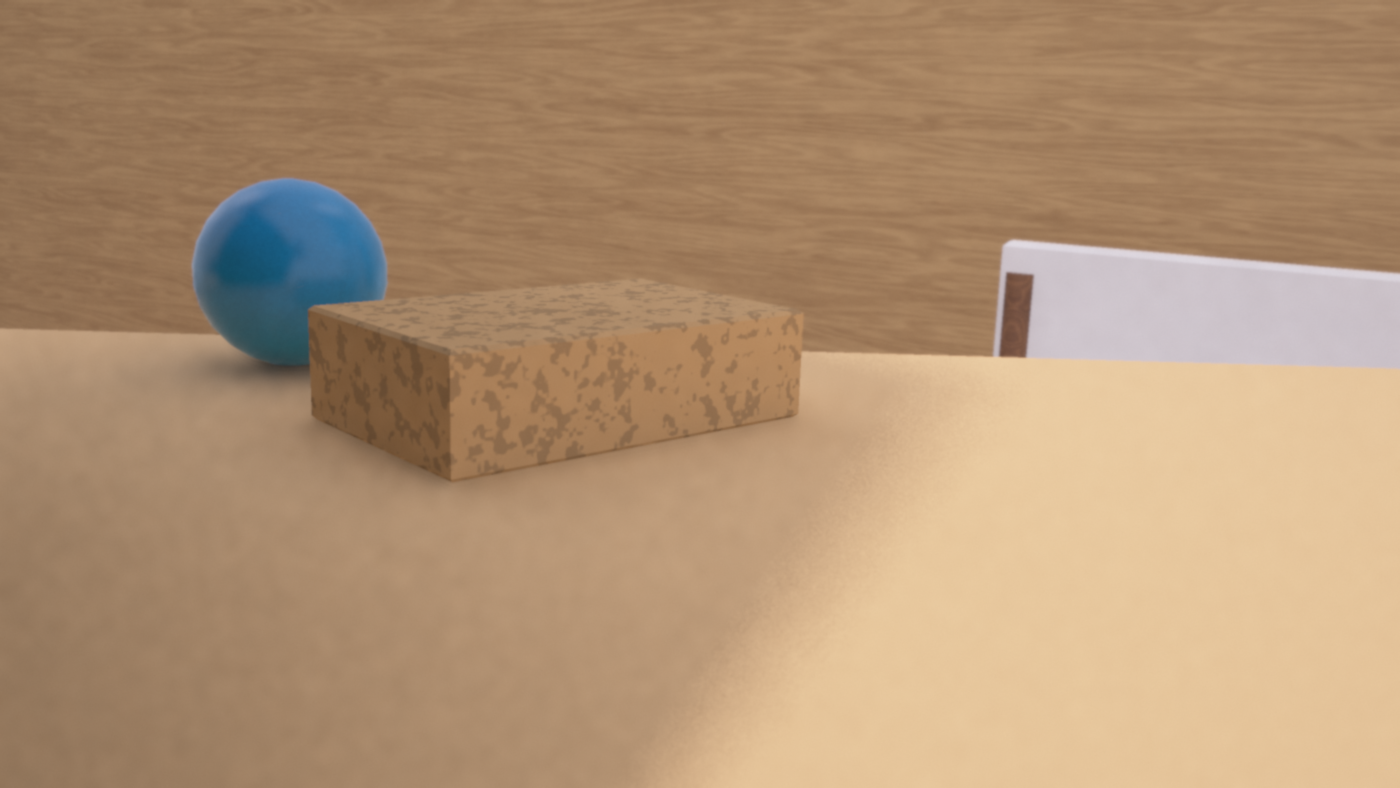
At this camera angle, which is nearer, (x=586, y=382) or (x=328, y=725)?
(x=328, y=725)

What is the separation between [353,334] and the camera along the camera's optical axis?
0.230 meters

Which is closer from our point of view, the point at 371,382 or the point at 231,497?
the point at 231,497

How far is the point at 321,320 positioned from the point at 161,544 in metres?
0.071

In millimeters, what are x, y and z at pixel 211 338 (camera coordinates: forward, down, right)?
(325, -14, -125)

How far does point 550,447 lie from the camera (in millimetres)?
222

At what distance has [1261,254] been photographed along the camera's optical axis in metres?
2.118

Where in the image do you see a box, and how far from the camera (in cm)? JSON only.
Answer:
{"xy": [549, 371], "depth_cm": 21.9}

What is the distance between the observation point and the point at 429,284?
315.2 centimetres

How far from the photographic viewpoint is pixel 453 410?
0.208 metres

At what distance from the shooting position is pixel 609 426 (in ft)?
0.756

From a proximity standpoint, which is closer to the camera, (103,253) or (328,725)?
(328,725)

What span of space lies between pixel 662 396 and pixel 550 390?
2.6 cm

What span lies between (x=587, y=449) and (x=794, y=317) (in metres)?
0.055

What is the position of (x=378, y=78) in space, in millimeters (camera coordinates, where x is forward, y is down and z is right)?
(3124, -776, -791)

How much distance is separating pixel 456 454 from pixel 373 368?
0.028 metres

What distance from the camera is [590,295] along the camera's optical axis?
26.8cm

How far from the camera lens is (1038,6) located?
7.360ft
